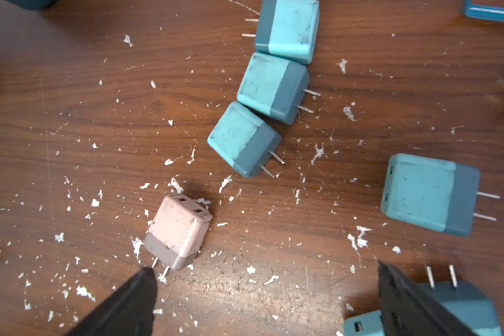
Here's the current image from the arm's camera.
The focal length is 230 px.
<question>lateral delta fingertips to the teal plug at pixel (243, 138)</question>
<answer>1.2 cm left</answer>
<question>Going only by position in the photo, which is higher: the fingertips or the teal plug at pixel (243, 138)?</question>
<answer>the teal plug at pixel (243, 138)</answer>
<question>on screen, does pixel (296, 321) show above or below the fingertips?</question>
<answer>below</answer>
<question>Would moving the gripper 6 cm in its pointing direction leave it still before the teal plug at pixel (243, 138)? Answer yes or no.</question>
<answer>yes</answer>
